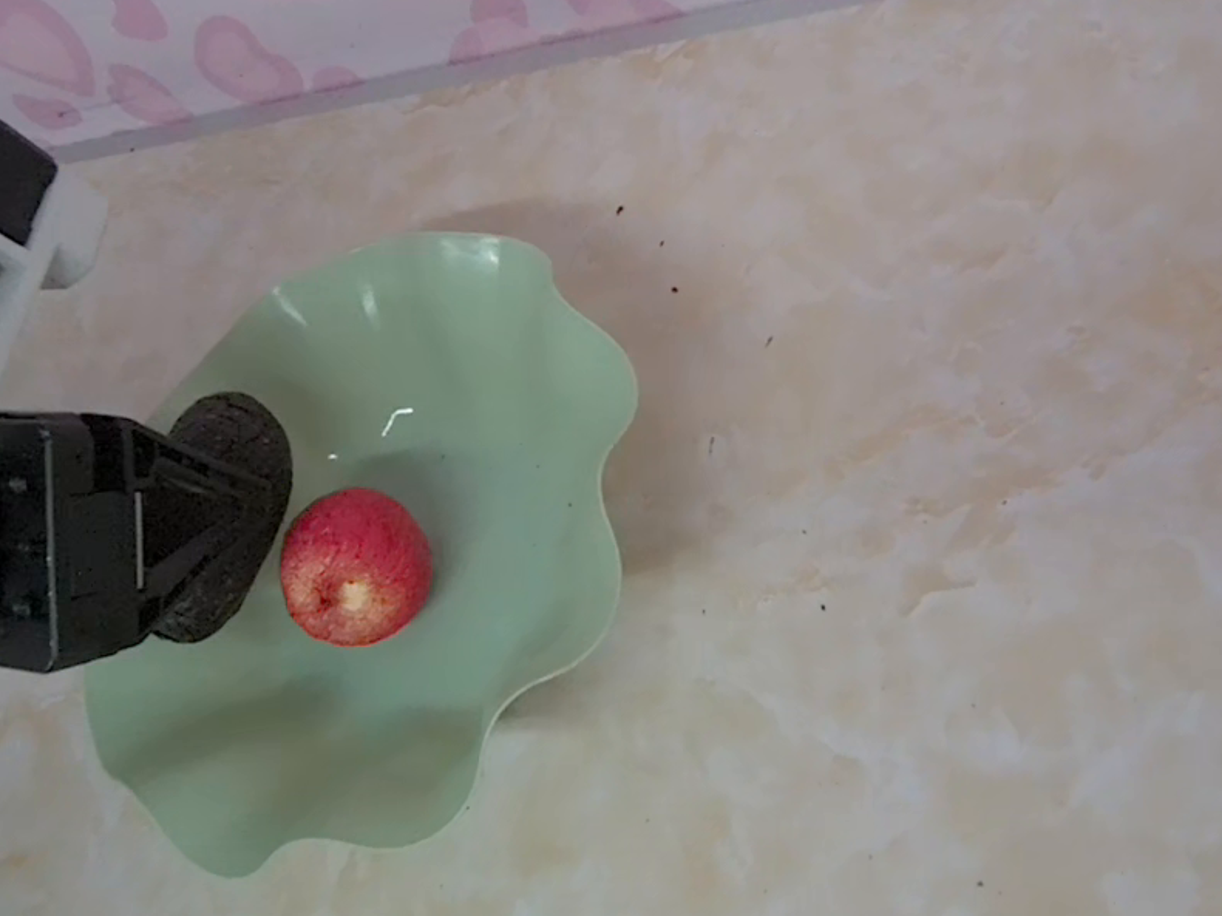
### If the frame stays fixed, which way must the picture move to put the red apple at pixel (360, 563) in the centre, right or left?
right

### Which half of the photo could be discarded by mistake without losing the red apple at pixel (360, 563), right or left?
right

